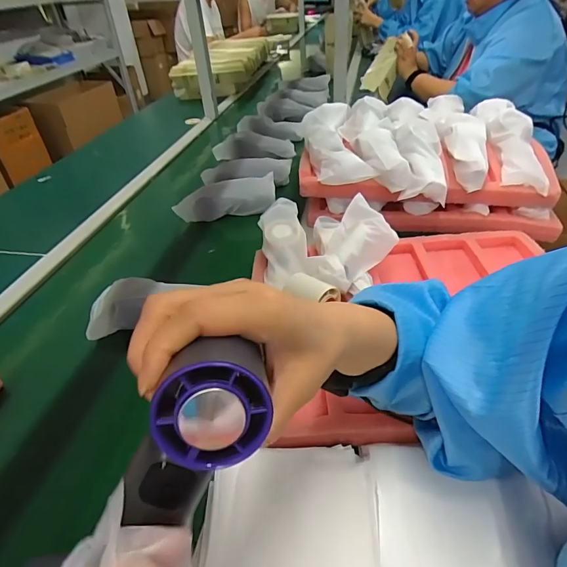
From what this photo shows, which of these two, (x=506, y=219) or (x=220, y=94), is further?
(x=220, y=94)

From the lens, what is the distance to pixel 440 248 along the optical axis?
623mm

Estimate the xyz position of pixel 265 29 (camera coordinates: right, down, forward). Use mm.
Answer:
(-103, -1452, 2260)

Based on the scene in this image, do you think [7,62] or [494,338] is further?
[7,62]

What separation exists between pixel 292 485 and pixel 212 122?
3.727ft

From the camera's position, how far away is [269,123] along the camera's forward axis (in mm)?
1050

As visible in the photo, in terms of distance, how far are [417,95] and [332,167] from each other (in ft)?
2.790

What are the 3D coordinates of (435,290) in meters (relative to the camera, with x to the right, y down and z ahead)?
(0.135, 0.006, 0.350)

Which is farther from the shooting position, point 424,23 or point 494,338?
point 424,23

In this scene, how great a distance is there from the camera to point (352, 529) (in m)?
0.309

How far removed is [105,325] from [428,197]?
515 mm

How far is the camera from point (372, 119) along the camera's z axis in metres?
0.752

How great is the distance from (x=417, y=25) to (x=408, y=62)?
72.3 centimetres

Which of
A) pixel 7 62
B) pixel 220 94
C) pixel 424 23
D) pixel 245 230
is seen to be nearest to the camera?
pixel 245 230

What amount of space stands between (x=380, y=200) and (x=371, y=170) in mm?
61

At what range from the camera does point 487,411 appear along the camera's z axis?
0.832 ft

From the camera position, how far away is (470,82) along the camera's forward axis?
1.131m

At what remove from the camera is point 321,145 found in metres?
0.687

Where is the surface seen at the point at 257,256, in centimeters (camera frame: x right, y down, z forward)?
(-4.0, -4.2, 60.8)

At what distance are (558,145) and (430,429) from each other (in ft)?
4.336

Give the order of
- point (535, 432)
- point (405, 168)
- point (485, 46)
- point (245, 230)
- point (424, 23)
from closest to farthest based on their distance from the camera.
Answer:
1. point (535, 432)
2. point (405, 168)
3. point (245, 230)
4. point (485, 46)
5. point (424, 23)

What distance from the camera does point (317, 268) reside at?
49.7 centimetres

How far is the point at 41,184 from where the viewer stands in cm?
94.3
